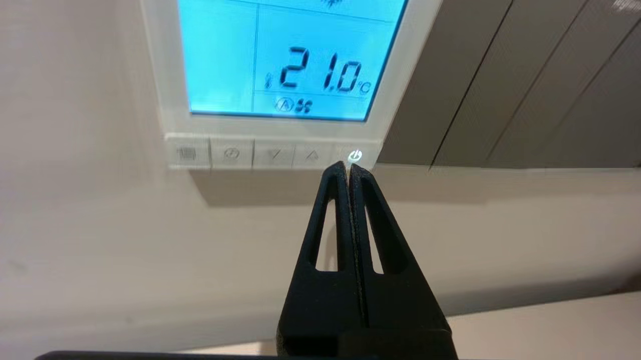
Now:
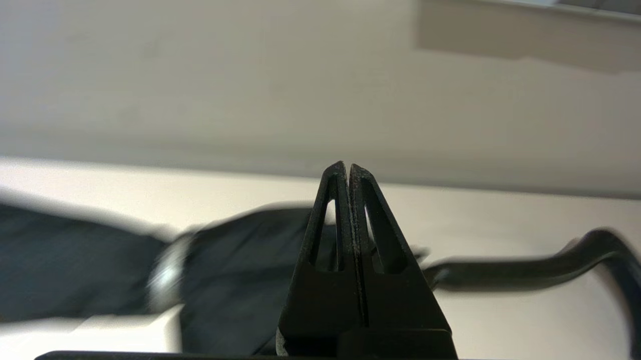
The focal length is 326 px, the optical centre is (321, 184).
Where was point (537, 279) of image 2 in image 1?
out of view
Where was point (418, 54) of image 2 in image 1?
[223, 209]
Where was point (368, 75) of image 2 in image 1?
[158, 236]
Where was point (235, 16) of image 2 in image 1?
out of view
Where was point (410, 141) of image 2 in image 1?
[258, 286]
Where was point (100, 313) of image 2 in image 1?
out of view
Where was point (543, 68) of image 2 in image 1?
[400, 205]
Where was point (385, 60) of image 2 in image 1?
[175, 220]
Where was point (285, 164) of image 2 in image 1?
[88, 329]
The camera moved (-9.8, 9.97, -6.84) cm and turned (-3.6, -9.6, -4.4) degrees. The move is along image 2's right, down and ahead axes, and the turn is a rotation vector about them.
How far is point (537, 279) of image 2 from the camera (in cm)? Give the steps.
Same point in image 1: out of view, so can't triangulate
Depth ≈ 25.5 cm
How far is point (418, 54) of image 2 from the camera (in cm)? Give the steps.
Same point in image 1: (223, 209)
Lens distortion: small
Corrected for the turn = (223, 209) rotated by (3.6, 9.6, 4.4) degrees = (280, 183)
Shift in x = 280 - 418 = -138 px
Pixels from centre = 280 - 321 = -41 px
Depth = (focal length × move right - pixels from centre × move ahead) / shift = (326 × (-9.8) - (-41) × (-6.84)) / (-138) = (-3194.8 - 280.44) / (-138) = -3475.24 / (-138) = 25.2 cm
